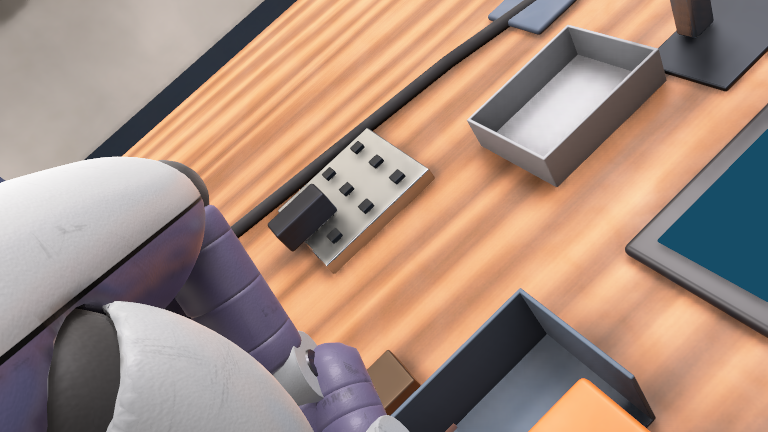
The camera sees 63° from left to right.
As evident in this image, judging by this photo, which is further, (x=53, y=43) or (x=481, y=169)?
(x=53, y=43)

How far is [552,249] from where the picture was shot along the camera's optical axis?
46.7 cm

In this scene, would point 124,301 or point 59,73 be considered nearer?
point 124,301

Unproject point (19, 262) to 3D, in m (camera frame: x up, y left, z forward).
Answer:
(-0.005, 0.043, 0.073)

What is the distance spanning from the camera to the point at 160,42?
2788 millimetres

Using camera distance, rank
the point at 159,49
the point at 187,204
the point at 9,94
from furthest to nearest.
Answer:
the point at 159,49
the point at 9,94
the point at 187,204

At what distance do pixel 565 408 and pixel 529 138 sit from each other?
0.282 metres

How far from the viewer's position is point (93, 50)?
8.749 ft

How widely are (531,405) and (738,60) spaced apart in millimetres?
313

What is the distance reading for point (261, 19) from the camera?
296.2cm

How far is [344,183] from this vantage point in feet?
2.031

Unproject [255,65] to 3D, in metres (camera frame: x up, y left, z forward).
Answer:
(0.226, 0.193, 0.933)

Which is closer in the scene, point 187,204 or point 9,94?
point 187,204

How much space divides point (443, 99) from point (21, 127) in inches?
101.77

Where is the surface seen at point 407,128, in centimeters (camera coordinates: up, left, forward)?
(9.1, -2.5, 64.9)

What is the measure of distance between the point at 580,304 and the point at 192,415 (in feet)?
1.267

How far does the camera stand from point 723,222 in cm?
39.8

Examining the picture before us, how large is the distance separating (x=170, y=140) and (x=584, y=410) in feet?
2.503

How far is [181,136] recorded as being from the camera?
0.910 metres

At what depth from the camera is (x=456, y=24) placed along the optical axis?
2.379ft

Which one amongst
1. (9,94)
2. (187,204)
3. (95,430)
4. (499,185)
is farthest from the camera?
(9,94)

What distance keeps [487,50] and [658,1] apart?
17.0 centimetres

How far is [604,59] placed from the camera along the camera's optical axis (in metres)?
0.555
